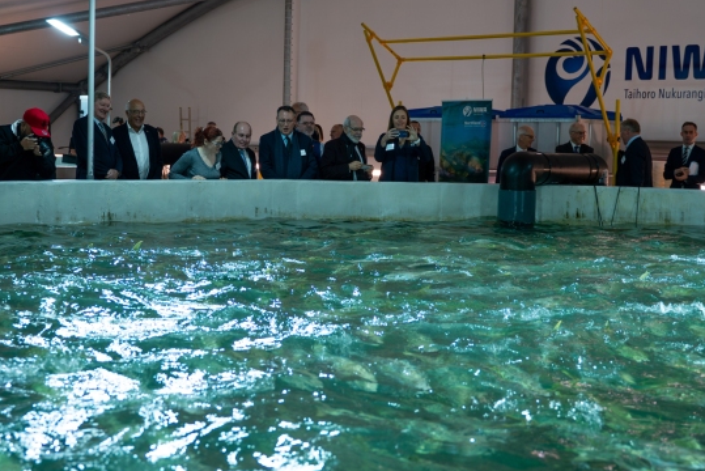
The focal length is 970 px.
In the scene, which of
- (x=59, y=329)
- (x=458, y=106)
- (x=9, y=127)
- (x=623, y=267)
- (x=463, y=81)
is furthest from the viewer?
(x=463, y=81)

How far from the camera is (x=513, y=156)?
8.88 metres

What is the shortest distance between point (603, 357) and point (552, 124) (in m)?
7.74

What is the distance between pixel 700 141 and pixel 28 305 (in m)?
11.4

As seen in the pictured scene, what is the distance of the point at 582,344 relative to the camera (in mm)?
4282

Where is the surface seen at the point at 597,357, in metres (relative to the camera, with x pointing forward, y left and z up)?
(4.07, -1.00, -0.50)

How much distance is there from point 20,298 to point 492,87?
1229cm

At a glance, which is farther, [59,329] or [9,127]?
[9,127]

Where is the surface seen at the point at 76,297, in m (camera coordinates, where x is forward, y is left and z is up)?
(4.86, 1.41, -0.32)

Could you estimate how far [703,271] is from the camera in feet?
20.8

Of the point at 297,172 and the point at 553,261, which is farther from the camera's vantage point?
the point at 297,172

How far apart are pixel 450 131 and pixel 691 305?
15.6 feet

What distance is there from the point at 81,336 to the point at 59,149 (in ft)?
57.8

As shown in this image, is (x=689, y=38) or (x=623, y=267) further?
(x=689, y=38)

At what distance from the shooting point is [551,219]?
30.6 feet

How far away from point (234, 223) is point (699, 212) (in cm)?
418

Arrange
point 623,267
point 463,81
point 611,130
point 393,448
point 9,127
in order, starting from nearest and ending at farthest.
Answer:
point 393,448 < point 623,267 < point 9,127 < point 611,130 < point 463,81

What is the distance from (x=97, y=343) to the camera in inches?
156

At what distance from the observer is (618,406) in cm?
341

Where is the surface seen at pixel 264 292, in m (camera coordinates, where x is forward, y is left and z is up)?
(5.22, 0.48, -0.31)

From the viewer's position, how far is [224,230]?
7746 millimetres

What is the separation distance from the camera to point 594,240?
7973mm

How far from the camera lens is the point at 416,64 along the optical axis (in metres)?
17.0
